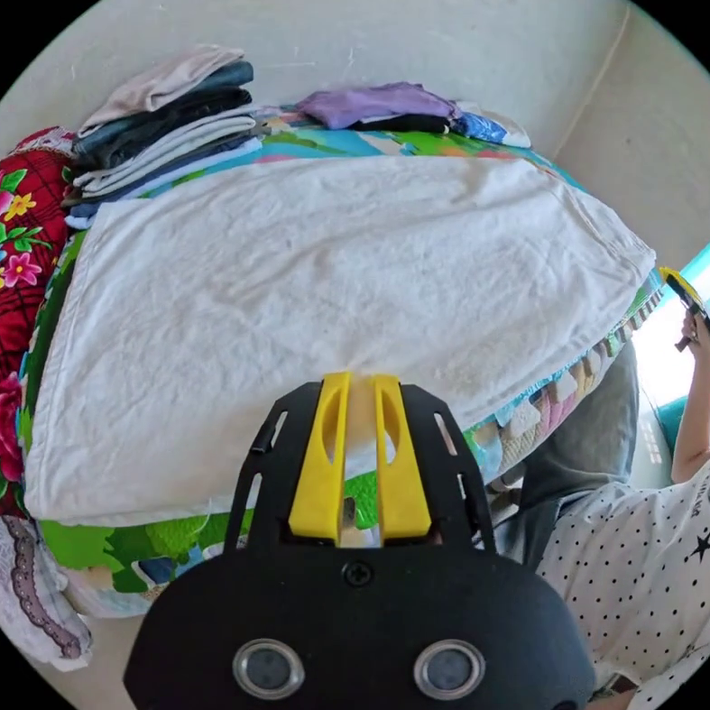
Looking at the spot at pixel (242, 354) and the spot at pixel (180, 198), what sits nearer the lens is the spot at pixel (242, 354).
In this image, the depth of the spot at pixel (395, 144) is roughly 43.1 cm.
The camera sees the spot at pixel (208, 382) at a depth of 17.8 cm.
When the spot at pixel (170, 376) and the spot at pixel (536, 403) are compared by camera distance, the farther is the spot at pixel (536, 403).
